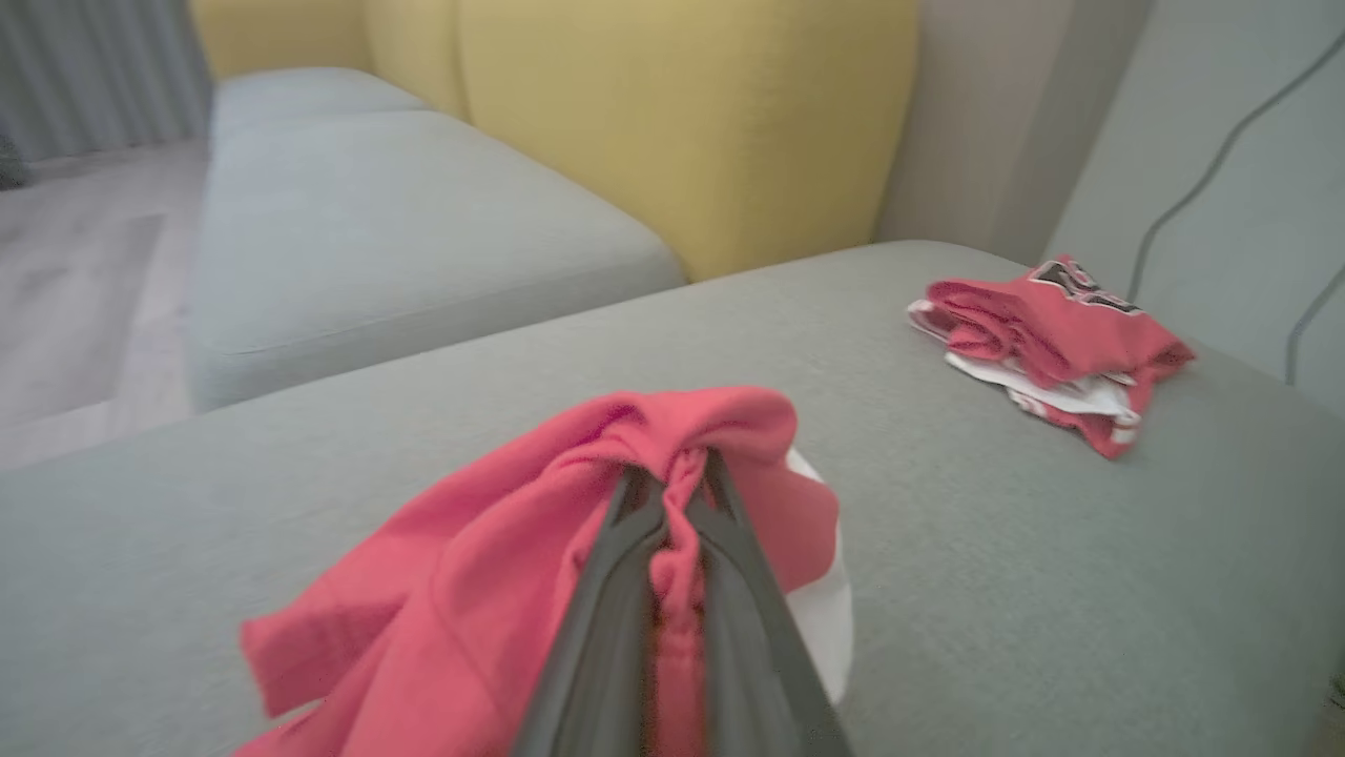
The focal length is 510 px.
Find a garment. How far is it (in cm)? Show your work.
Pixel: (1043, 327)
Edges: (966, 279), (1146, 407)
Apparent span = sqrt((1146 - 966)^2 + (407 - 279)^2) = 221 px
Physical span: about 16.0 cm
Distance = focal length * physical span / apparent span = 510 * 16.0 / 221 = 36.9 cm
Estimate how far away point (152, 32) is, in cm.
229.5
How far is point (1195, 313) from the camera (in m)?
0.71
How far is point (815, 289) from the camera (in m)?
0.50
